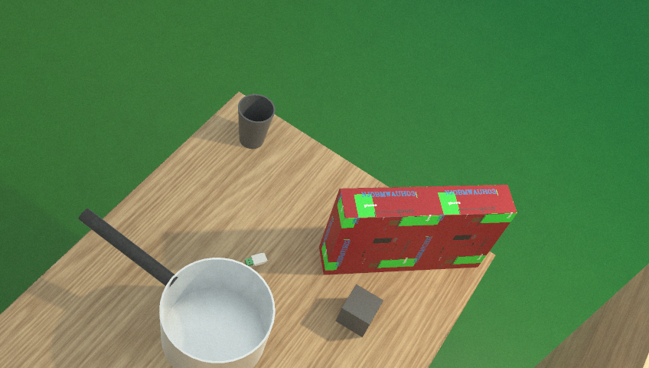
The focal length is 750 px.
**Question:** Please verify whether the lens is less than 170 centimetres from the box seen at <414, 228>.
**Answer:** yes

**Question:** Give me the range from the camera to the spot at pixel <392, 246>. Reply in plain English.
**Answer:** It's about 123.0 centimetres away.

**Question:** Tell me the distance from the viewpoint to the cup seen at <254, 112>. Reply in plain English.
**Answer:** Around 139.4 centimetres.

